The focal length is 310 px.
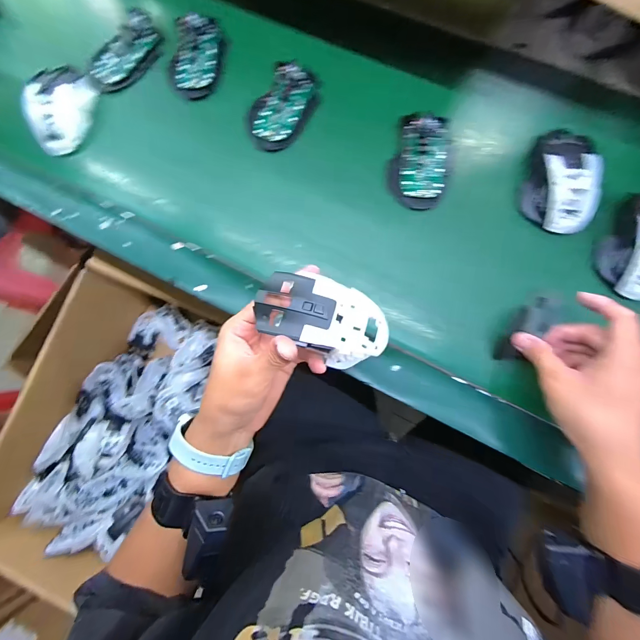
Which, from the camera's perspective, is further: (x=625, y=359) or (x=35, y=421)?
(x=35, y=421)

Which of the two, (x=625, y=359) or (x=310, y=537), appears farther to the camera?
(x=310, y=537)

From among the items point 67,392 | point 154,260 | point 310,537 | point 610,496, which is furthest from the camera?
point 67,392

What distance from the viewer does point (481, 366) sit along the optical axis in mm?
353

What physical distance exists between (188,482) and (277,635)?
12.8 cm

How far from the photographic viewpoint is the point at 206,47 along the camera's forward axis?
412 millimetres

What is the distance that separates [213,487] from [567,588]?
12.53 inches

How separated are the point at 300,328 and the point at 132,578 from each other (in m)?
0.291

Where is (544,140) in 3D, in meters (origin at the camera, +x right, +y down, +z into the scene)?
(0.257, -0.206, 0.356)

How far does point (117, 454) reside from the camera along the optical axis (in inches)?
24.12

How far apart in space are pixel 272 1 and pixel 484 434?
0.804m

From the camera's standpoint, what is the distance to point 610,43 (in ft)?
1.205

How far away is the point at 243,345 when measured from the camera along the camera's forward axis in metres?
0.266

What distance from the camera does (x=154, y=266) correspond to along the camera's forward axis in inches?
15.17

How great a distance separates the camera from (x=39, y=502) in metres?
0.561

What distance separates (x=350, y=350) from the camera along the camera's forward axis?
25.0cm

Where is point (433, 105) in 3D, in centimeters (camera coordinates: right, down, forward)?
(14.7, -27.9, 40.4)

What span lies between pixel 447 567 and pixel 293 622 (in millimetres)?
161

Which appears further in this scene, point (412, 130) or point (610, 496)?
point (412, 130)

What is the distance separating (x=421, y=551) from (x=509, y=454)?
139 mm

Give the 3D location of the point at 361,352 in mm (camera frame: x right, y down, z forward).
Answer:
(35, 27, 257)

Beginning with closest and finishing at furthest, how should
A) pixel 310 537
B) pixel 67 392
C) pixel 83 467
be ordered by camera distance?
1. pixel 310 537
2. pixel 83 467
3. pixel 67 392

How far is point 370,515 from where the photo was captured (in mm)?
325
